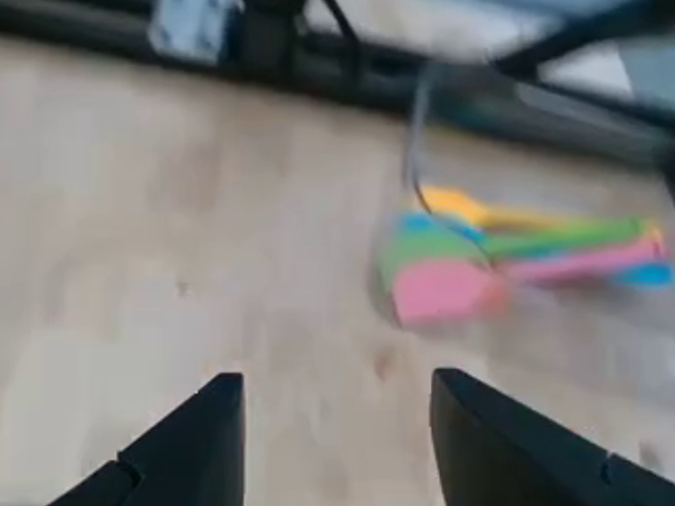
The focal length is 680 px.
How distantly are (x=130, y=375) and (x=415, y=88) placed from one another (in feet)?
1.040

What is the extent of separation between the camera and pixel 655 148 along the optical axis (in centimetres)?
58.8

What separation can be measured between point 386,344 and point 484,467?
1.103ft

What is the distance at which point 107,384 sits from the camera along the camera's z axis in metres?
0.353

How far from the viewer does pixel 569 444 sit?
0.079 meters

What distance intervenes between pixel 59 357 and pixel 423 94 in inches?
13.31

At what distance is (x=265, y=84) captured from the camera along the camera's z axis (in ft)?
1.717

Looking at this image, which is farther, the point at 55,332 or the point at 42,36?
the point at 42,36

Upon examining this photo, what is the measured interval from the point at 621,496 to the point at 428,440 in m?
0.335

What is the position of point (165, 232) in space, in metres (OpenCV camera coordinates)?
(-0.110, -0.013, 0.421)

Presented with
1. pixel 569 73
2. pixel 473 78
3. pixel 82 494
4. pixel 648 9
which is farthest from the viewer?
pixel 569 73

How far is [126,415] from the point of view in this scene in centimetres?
34.7

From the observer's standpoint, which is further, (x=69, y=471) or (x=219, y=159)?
(x=219, y=159)

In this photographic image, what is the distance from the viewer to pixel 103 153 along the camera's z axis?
44.4 cm

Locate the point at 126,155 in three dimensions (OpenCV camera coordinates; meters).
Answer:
(-0.144, -0.067, 0.449)

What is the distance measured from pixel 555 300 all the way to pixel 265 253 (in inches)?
8.00

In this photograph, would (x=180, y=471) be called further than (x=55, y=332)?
No

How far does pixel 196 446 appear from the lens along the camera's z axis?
7.6 centimetres

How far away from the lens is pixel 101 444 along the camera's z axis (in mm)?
334

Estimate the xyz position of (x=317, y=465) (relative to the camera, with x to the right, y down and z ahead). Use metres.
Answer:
(-0.011, 0.115, 0.362)

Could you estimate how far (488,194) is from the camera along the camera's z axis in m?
0.525

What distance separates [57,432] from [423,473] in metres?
0.199

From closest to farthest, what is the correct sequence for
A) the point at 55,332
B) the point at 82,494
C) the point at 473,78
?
the point at 82,494, the point at 55,332, the point at 473,78
